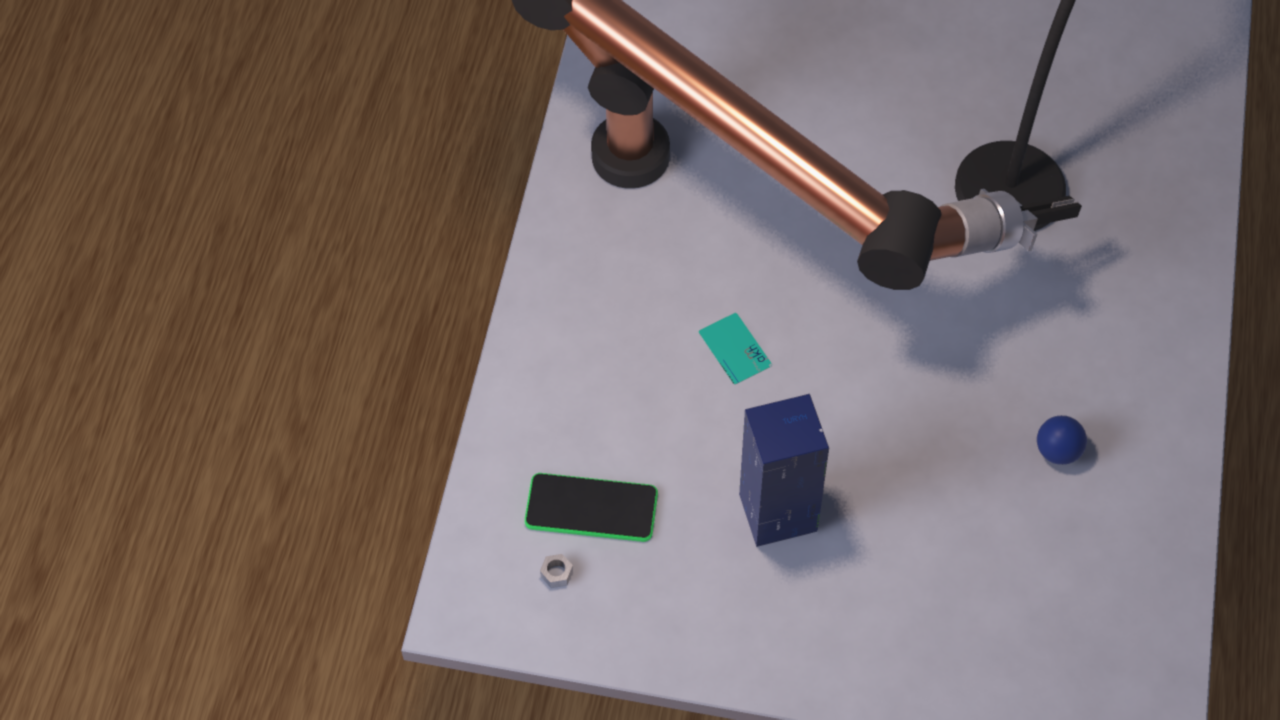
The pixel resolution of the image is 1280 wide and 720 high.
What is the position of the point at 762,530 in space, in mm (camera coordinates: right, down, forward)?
(136, 190, 2351)

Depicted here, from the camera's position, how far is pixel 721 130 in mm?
2341

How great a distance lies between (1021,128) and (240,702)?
1.503 m

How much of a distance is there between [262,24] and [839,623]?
6.606 feet

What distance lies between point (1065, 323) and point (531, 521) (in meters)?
0.686

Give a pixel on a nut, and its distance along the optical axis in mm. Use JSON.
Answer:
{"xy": [556, 562], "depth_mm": 2369}

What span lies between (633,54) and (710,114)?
0.368ft

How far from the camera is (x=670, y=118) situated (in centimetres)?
269.1

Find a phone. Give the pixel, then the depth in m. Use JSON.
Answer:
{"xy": [591, 507], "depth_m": 2.404}

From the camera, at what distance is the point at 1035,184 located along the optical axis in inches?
102.80

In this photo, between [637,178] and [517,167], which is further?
[517,167]

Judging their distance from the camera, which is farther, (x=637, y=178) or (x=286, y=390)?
(x=286, y=390)

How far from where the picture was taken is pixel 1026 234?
2.365 meters

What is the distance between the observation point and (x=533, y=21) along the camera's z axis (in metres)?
2.417

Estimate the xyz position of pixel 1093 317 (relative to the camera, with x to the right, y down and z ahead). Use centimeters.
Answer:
(54.4, -5.1, 253.4)

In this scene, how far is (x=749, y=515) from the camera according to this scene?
93.69 inches

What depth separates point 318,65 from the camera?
3834 mm

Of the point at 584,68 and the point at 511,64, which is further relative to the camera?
the point at 511,64

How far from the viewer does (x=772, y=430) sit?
2230 mm
